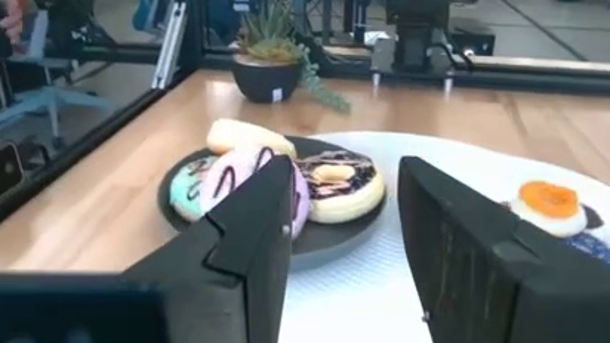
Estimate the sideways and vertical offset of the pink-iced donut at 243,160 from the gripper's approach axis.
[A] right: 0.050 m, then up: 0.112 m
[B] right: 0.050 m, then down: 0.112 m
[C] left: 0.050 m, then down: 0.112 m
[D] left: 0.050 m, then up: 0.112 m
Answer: [C]
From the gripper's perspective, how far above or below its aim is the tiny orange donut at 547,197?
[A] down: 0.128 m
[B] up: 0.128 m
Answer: [A]
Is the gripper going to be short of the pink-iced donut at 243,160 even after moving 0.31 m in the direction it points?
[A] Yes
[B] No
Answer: [B]
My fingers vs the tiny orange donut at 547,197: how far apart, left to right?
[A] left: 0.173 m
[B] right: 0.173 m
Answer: [B]
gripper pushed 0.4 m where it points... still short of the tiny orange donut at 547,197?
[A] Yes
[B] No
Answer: [B]
